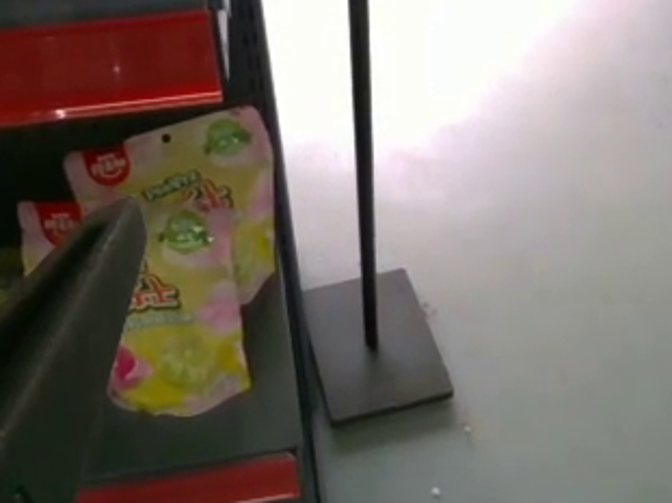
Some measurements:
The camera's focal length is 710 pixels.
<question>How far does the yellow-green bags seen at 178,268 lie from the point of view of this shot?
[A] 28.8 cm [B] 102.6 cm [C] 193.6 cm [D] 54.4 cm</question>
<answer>[D] 54.4 cm</answer>
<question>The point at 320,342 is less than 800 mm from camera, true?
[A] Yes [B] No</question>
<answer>[B] No</answer>
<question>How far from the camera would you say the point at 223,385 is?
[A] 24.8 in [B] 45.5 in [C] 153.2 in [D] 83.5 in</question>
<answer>[A] 24.8 in</answer>
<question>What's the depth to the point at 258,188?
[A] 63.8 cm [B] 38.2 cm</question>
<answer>[A] 63.8 cm</answer>
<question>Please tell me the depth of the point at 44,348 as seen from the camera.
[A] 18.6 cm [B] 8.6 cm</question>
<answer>[B] 8.6 cm</answer>
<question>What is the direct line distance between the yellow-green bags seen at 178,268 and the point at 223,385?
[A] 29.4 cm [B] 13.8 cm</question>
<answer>[B] 13.8 cm</answer>
